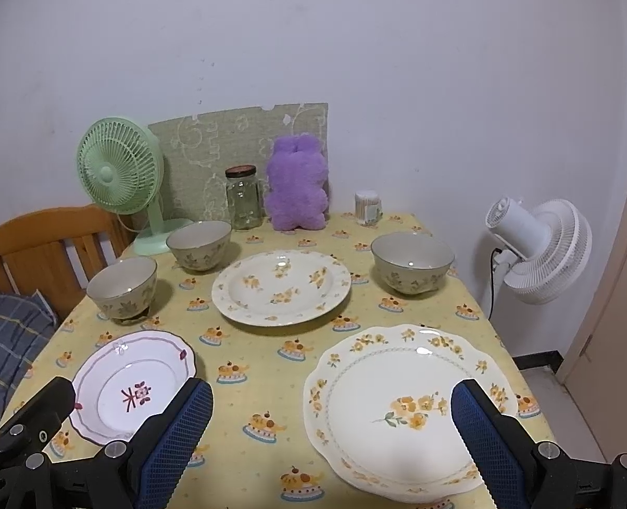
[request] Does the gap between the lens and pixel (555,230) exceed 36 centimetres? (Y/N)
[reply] Y
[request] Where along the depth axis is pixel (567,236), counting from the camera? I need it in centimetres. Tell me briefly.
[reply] From where the picture was taken, pixel (567,236) is about 57.6 centimetres away.
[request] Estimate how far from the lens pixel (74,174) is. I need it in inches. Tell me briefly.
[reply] From the lens, pixel (74,174) is about 29.5 inches away.
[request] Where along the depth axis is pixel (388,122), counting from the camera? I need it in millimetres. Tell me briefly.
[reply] In this image, the depth of pixel (388,122) is roughly 735 millimetres.
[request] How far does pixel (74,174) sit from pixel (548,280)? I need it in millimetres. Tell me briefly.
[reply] The vector from pixel (548,280) to pixel (74,174) has a length of 1300 millimetres.
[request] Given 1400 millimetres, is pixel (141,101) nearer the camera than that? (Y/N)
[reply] Y
